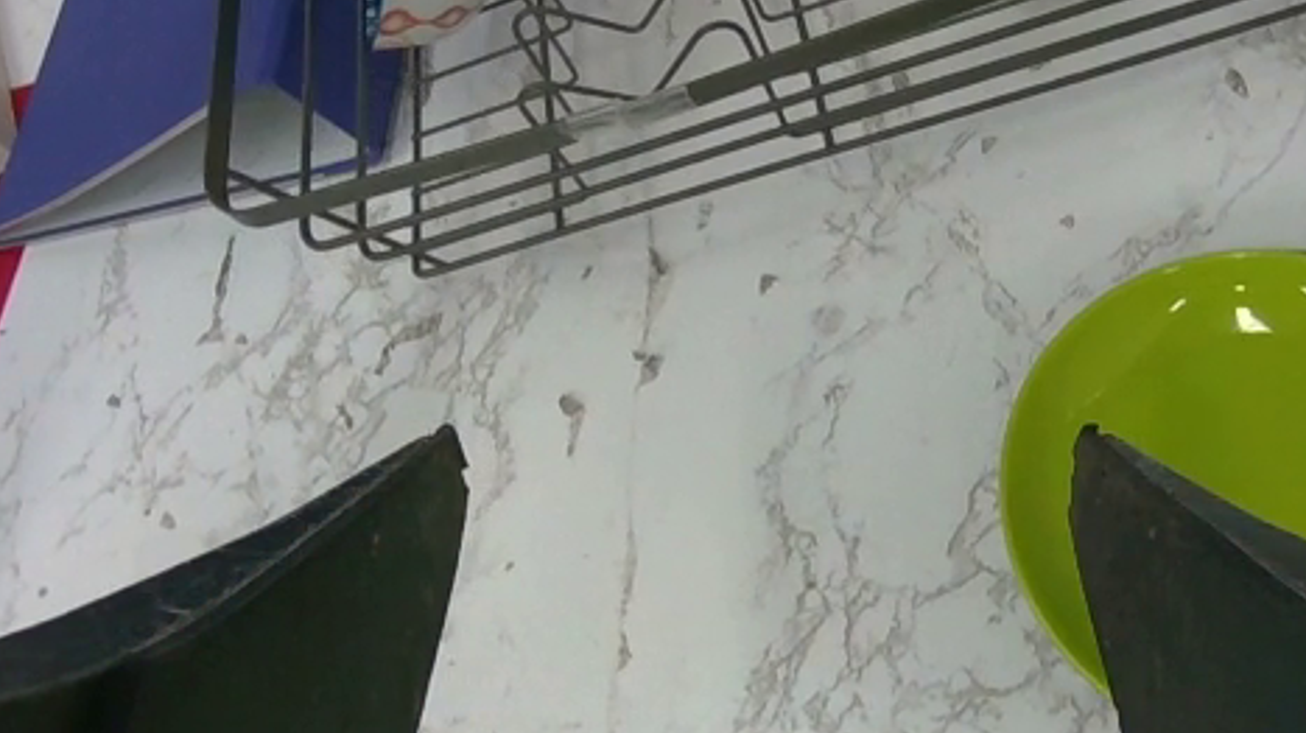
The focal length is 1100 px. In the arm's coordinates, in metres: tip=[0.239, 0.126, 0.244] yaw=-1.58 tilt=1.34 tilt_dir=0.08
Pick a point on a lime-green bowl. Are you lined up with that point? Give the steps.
Lime-green bowl: pixel (1290, 449)
Spot straight below the gripper: (1034, 676)
Gap right in the image ~ 0.086 m
Gap up in the image ~ 0.060 m
Image right, in the arm's axes = (cos(yaw), sin(yaw)) = (cos(-1.58), sin(-1.58)) = (-0.009, -1.000)
Image up, in the arm's axes = (-sin(yaw), cos(yaw)) = (1.000, -0.009)
Move = gap right * image right + gap up * image up = 0.086 * (-0.009, -1.000) + 0.060 * (1.000, -0.009) = (0.059, -0.087) m
Goal = tip + move = (0.239, 0.126) + (0.059, -0.087) = (0.298, 0.039) m
Length of the move = sqrt(0.059**2 + (-0.087)**2) = 0.105 m
Lined up (within 0.02 m)? 0.105 >= 0.02, so no
